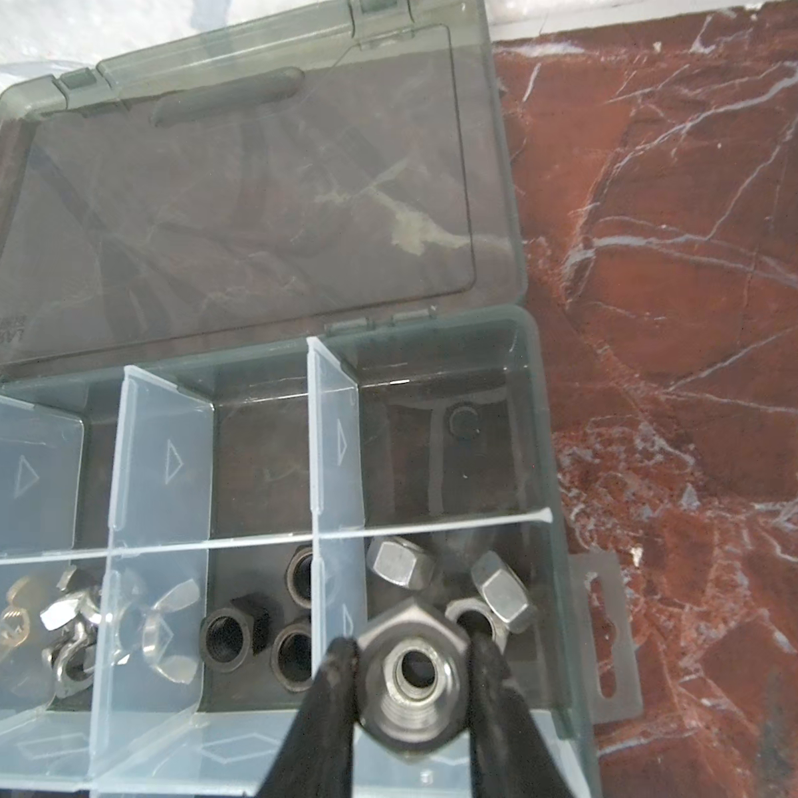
Does the silver nut located at [411, 674] measure less than 1.6 inches from side to side?
Yes.

